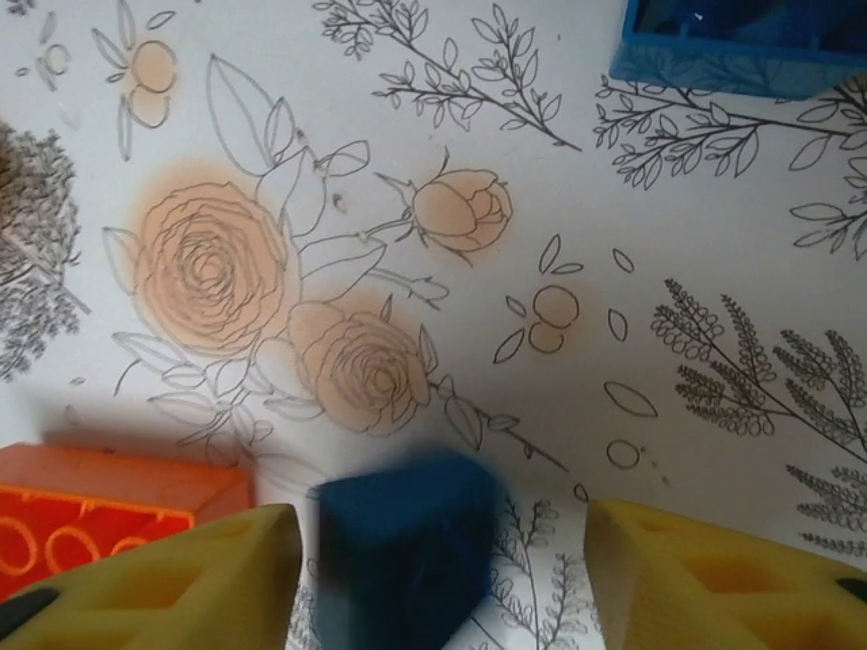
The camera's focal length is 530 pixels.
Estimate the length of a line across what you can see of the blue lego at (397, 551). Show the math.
Real size ≈ 3.4 cm
Opposite edges: (319, 551), (491, 551)
Size in the image = 491 − 319 = 172 px
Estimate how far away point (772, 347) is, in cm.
9.5
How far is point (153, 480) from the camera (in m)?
0.114
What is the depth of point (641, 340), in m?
0.100
